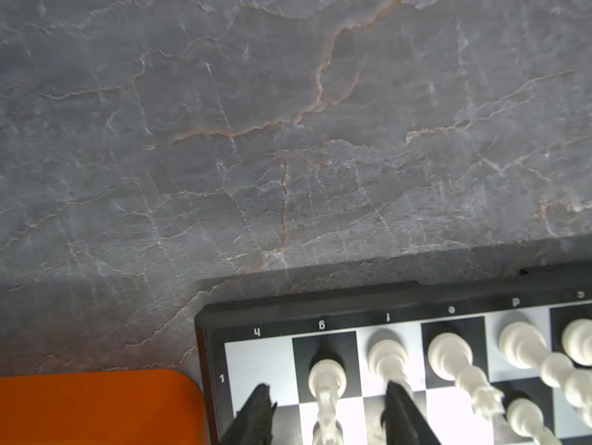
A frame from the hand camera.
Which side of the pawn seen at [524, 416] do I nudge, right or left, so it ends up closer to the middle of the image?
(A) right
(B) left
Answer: (A)
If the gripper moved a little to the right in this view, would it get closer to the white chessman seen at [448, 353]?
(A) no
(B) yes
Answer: (B)
